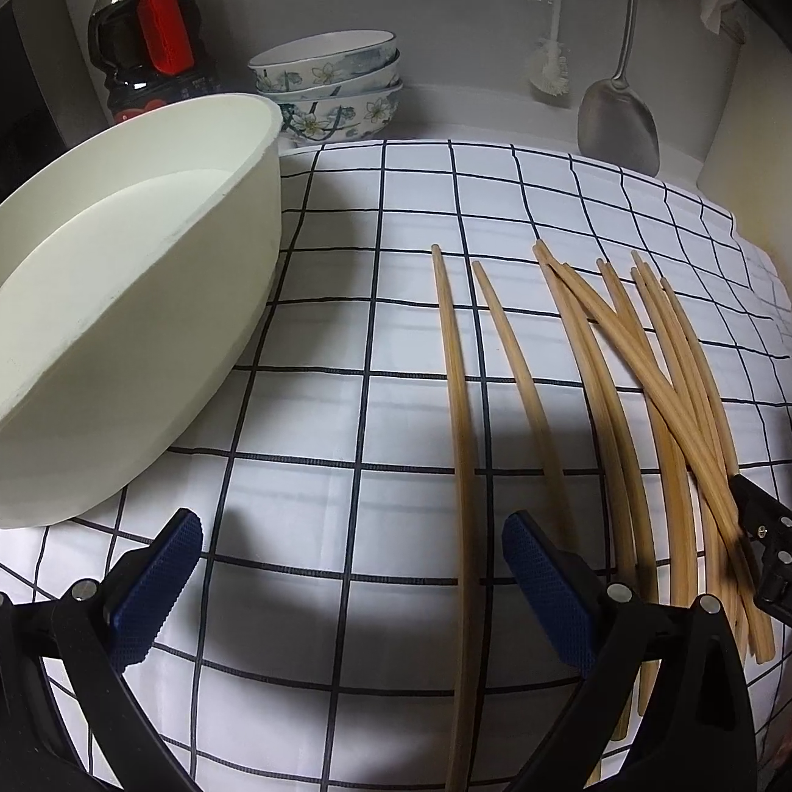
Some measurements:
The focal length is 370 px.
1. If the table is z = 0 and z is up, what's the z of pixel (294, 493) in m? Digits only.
0.000
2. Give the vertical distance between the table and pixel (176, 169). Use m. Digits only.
0.028
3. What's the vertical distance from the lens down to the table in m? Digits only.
0.126
